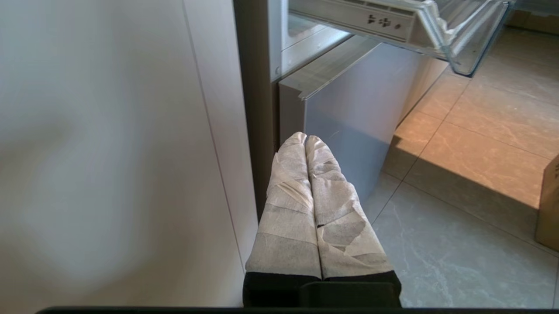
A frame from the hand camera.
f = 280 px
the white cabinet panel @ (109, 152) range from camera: 0.26m
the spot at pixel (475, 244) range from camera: 1.07m
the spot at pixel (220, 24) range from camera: 0.31m
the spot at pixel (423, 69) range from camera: 1.30m
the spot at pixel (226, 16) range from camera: 0.31m
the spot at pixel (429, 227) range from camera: 1.13m
